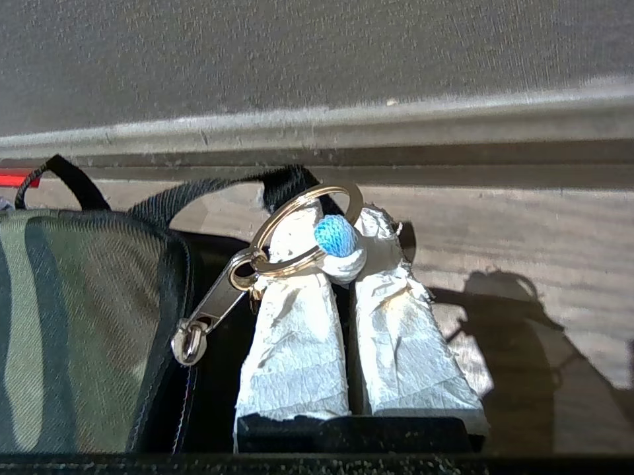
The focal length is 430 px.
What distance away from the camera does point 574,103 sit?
0.573ft

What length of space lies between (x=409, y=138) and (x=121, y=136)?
213 millimetres

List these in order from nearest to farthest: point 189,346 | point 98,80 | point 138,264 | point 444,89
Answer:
point 189,346 → point 138,264 → point 444,89 → point 98,80

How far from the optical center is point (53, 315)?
152 mm

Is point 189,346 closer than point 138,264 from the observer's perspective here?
Yes

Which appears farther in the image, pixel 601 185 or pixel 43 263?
pixel 601 185

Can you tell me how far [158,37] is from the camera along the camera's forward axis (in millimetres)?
189

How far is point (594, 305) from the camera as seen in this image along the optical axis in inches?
8.39

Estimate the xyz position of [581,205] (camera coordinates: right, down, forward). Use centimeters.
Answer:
(13.7, -1.7, 22.6)

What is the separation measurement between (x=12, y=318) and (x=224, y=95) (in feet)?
0.48

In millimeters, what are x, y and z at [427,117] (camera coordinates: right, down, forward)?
(52, -57, 204)

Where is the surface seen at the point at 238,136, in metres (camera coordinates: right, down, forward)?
(-0.049, -0.062, 0.262)

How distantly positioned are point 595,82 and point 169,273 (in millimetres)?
170

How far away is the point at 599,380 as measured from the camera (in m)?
0.20

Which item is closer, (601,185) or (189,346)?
(189,346)

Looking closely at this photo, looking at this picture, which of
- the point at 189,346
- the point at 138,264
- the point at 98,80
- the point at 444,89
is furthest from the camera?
the point at 98,80

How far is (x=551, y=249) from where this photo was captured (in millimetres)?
228

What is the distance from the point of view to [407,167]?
25.1 cm

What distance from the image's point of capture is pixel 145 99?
0.25 meters

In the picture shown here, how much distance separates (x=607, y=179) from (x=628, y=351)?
0.273 feet

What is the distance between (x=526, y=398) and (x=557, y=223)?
91 mm

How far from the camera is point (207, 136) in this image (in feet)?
0.89

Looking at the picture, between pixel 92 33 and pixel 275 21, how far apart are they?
96mm
